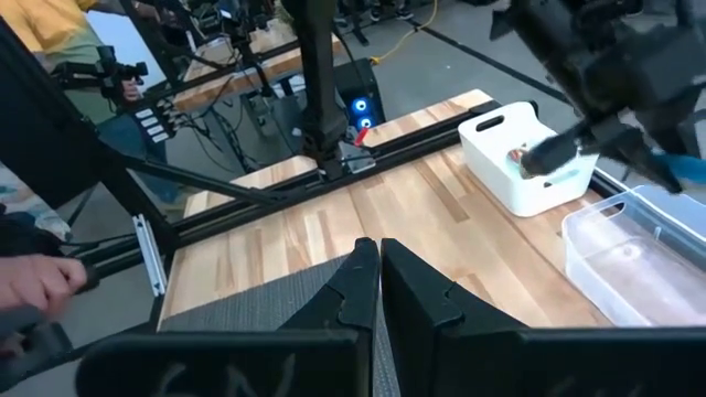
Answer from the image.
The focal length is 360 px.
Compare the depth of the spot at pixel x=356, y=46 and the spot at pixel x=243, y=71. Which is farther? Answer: spot at pixel x=356, y=46
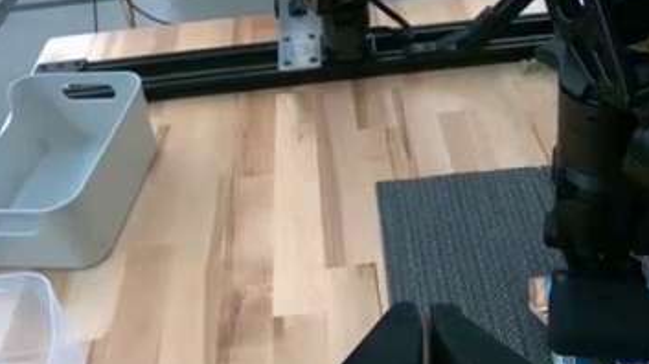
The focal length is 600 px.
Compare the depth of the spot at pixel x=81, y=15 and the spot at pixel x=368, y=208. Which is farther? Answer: spot at pixel x=81, y=15
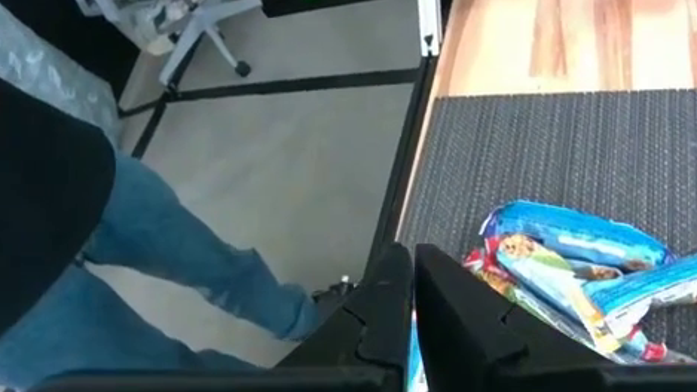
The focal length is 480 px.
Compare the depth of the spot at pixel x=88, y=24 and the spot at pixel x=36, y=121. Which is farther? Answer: spot at pixel x=88, y=24
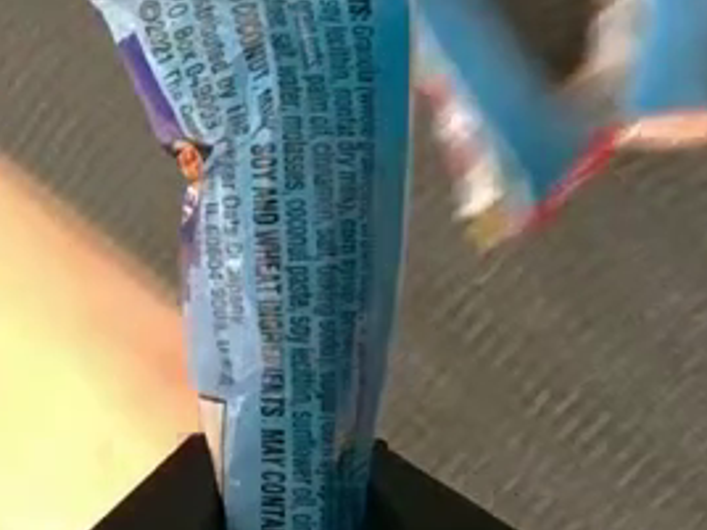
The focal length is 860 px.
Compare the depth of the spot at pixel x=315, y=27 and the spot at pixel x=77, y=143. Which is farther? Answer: spot at pixel x=77, y=143
